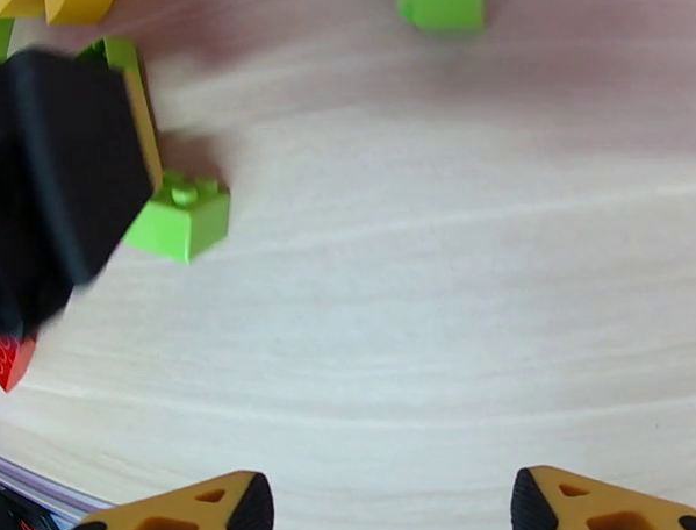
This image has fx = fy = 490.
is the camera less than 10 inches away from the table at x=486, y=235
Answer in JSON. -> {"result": true}
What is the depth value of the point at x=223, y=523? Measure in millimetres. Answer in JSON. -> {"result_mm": 70}
